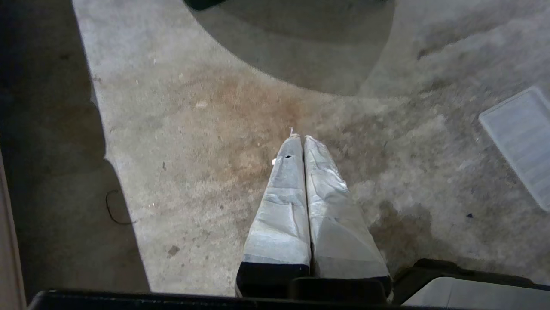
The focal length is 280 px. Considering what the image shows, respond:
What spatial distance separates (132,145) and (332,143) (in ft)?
1.546

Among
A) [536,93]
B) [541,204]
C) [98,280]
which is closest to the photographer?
[98,280]

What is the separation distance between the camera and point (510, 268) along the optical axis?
60.7cm

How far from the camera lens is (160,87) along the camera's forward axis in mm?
681

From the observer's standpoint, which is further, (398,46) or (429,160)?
(398,46)

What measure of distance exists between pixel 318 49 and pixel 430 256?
557 millimetres

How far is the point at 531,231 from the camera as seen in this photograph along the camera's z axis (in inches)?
24.61

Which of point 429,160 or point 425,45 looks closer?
point 429,160

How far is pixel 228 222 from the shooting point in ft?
2.020

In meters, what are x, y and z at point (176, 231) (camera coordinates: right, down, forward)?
(-0.216, 0.158, 0.610)

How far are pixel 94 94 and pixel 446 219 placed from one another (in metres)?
0.881

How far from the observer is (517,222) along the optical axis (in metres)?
0.629

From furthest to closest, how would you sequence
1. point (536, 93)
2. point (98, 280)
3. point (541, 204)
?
point (536, 93)
point (541, 204)
point (98, 280)

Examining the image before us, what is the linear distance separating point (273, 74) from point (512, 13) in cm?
68.1

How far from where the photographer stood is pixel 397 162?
65.3 cm

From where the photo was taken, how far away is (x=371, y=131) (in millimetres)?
667

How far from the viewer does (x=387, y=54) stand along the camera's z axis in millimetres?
715

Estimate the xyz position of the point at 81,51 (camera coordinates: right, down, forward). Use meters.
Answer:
(-0.488, -0.274, 0.697)

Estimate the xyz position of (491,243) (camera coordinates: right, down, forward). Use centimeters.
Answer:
(48.7, 18.8, 61.8)

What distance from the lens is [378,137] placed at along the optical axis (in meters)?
0.665

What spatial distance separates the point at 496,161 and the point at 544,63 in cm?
31.4

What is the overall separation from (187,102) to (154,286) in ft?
1.372

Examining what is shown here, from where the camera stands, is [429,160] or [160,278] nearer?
[160,278]
